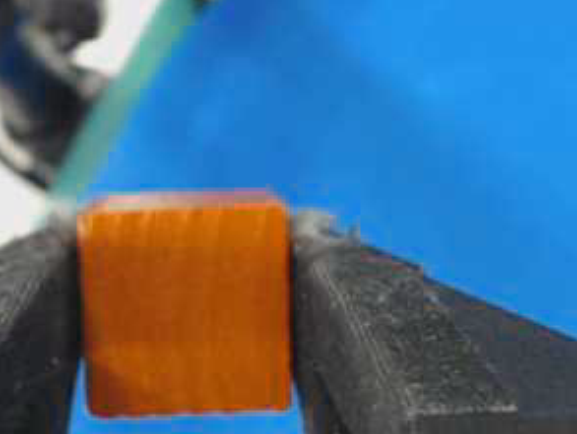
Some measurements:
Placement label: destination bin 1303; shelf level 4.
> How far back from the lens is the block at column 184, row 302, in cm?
15.4
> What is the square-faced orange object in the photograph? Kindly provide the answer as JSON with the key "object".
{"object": "block"}
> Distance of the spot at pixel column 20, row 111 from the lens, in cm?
39.1
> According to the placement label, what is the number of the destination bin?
The destination bin number is 1303.
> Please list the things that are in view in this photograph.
Orange block, black gripper fingers, blue surface, green strip, blurred dark object
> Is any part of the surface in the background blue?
Yes, much of the background surface is blue.
